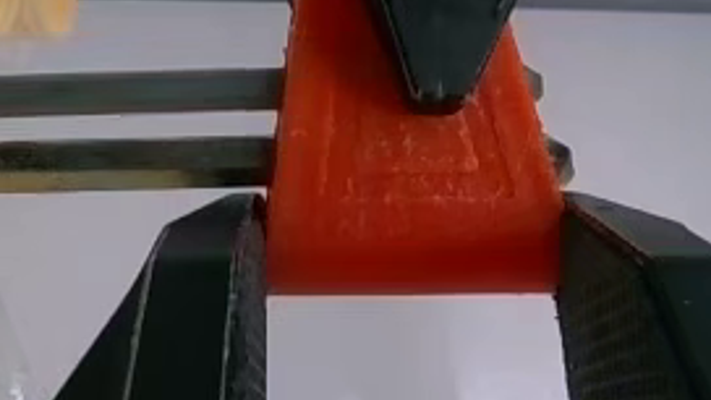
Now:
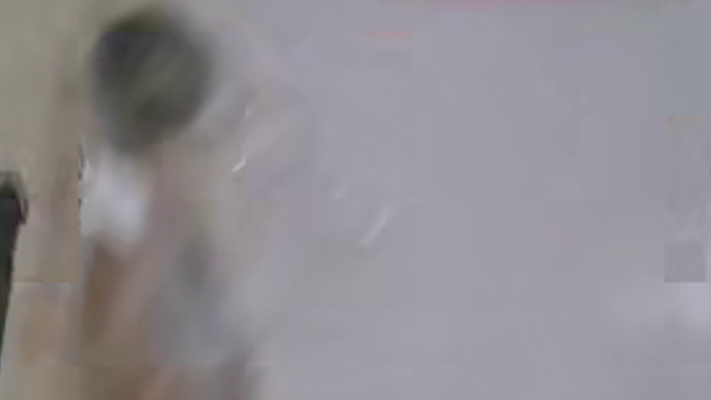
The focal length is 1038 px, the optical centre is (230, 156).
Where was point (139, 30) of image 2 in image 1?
out of view
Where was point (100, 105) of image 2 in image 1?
out of view
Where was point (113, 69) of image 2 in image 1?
out of view
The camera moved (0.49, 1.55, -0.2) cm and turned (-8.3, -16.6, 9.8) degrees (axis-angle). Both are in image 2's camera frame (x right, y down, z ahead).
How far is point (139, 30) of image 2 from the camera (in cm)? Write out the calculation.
Match in image 1: out of view, so can't triangulate
Depth by eye ≈ 45.4 cm
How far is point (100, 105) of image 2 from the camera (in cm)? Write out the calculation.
Match in image 1: out of view, so can't triangulate
Depth by eye ≈ 43.9 cm
